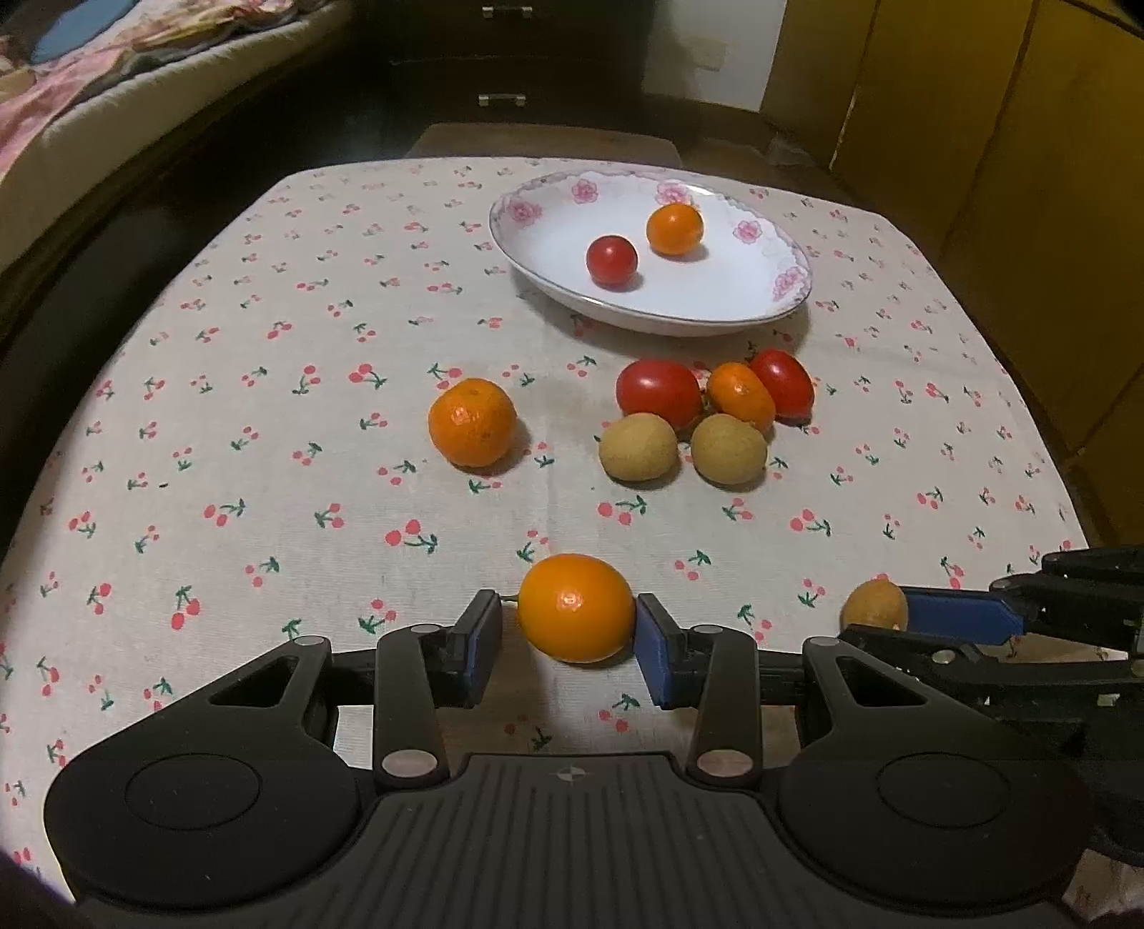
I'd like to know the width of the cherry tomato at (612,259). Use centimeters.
2.9cm
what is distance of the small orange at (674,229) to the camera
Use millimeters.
298mm
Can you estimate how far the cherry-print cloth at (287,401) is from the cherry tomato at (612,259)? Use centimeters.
18.1cm
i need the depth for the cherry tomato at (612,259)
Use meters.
0.270m
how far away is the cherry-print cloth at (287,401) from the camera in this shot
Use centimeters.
22.2cm
